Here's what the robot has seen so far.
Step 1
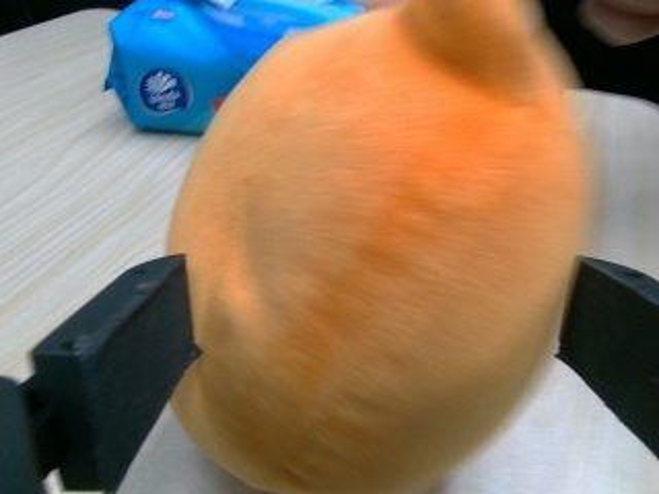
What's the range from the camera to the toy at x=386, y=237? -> Somewhere near 8 centimeters.
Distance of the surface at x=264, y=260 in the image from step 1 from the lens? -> Close to 10 centimeters.
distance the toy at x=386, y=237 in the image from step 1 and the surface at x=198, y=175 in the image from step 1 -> About 5 centimeters, straight-line.
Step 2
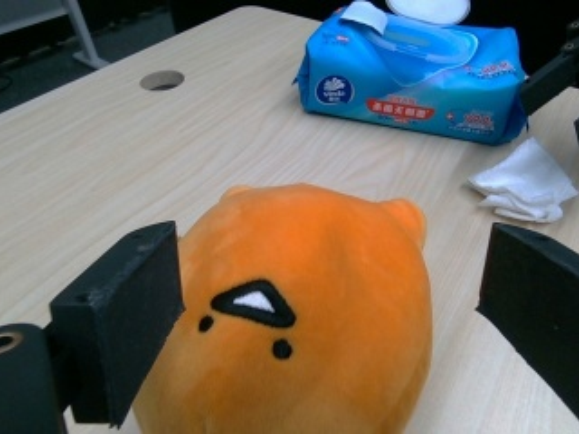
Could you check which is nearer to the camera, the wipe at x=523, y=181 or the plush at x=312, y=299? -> The plush is closer.
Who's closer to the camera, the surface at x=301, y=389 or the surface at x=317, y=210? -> The surface at x=301, y=389 is closer to the camera.
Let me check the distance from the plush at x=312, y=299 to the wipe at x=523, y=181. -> Roughly 24 centimeters.
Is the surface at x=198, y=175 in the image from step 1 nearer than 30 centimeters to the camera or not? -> Yep.
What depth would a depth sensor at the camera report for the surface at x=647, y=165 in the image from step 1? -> The camera is 28 centimeters from the surface at x=647, y=165 in the image from step 1.
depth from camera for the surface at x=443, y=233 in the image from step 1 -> Close to 8 centimeters.
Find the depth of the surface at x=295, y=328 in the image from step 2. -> About 12 centimeters from the camera.
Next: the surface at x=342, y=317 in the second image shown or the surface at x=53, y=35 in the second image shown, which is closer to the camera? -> The surface at x=342, y=317 in the second image shown is closer.
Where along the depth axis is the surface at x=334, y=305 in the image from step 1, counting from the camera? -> 8 centimeters from the camera.
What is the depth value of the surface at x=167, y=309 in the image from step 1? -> Close to 8 centimeters.
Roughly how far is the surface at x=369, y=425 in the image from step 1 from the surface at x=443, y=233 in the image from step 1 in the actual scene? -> Around 4 centimeters.
